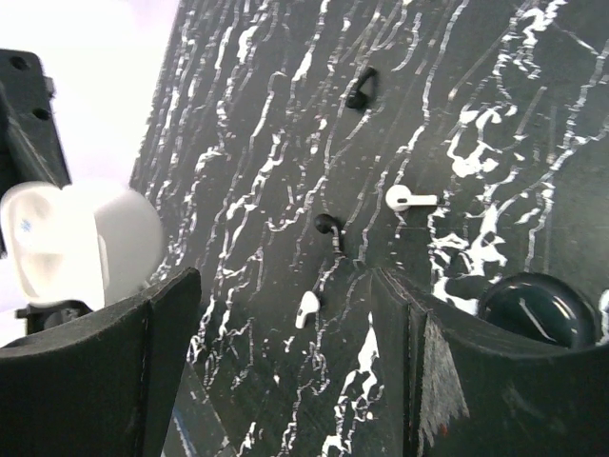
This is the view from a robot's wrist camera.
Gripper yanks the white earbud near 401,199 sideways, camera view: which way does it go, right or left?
left
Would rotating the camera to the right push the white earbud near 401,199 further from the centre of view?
no
